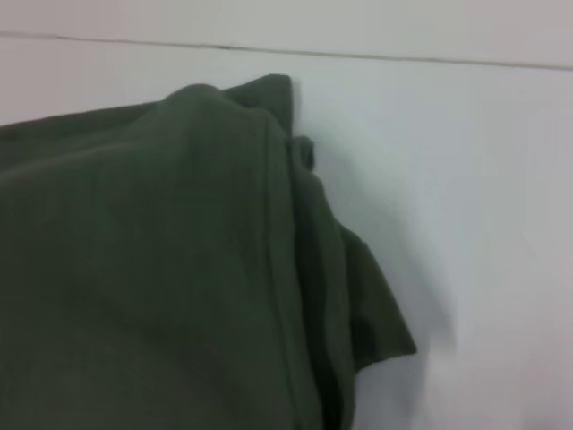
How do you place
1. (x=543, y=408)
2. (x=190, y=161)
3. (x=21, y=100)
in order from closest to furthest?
1. (x=543, y=408)
2. (x=190, y=161)
3. (x=21, y=100)

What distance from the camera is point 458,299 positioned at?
24.3 centimetres

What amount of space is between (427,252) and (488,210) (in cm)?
3.6

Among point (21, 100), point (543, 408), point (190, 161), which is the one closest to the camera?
point (543, 408)

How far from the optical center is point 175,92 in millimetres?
295

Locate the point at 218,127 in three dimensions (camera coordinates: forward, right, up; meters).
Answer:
(0.264, -0.035, 0.043)

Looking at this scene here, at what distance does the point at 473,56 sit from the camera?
296mm

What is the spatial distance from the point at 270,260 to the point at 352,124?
92 mm

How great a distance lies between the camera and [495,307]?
9.44 inches

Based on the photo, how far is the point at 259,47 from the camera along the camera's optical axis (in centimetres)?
31.4

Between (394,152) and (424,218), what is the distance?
0.039m

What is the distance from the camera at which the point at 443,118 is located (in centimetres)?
28.2

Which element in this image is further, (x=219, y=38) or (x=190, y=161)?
(x=219, y=38)

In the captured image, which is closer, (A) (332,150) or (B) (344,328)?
(B) (344,328)

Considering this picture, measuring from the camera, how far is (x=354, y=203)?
0.873 feet

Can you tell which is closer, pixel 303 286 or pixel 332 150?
pixel 303 286

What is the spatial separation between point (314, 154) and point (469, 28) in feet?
0.381

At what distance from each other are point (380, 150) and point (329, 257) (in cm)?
6.9

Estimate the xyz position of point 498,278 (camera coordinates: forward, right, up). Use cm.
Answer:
(24.5, 9.2, -2.7)

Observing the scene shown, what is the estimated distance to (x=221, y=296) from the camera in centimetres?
24.2

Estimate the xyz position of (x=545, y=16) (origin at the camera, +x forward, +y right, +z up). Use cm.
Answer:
(30.4, 14.1, 11.1)

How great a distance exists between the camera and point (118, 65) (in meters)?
0.318

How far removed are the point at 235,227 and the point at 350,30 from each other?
0.141 meters
